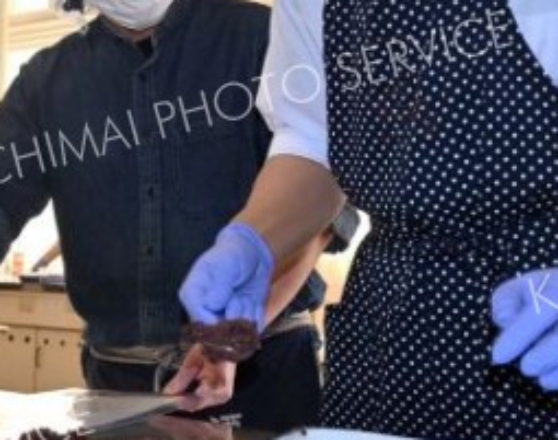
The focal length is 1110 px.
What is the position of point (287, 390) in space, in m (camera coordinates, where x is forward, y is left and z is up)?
(2.03, -0.01, -0.30)

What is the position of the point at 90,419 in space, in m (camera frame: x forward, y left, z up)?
(1.67, 0.28, -0.30)

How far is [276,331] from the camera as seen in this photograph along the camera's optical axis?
2.02 m

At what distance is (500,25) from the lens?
1.30 meters

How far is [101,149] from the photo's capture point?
83.3 inches

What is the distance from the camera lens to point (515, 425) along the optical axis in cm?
130

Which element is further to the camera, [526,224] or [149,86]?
[149,86]

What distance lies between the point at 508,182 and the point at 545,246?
0.27 ft

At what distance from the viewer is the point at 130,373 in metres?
2.10

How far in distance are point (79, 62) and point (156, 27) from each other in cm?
18

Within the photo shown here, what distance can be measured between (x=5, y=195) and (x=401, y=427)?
104 cm

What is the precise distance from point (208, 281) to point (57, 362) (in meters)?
5.22

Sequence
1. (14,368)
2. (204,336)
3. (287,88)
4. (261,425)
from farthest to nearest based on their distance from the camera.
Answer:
(14,368), (261,425), (287,88), (204,336)

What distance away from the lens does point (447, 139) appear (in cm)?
131

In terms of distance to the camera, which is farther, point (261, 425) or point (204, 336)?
point (261, 425)

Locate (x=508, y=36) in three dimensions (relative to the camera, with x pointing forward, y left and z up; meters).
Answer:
(1.29, -0.27, 0.21)

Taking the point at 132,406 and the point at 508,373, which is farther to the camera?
the point at 132,406

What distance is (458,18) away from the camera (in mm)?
1320

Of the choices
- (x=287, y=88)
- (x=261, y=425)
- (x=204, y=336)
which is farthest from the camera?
(x=261, y=425)

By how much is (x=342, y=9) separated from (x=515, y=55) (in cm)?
25

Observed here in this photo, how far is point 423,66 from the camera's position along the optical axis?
1.33 metres

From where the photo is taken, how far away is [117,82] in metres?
2.16

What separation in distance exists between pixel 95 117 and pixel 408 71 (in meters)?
0.93
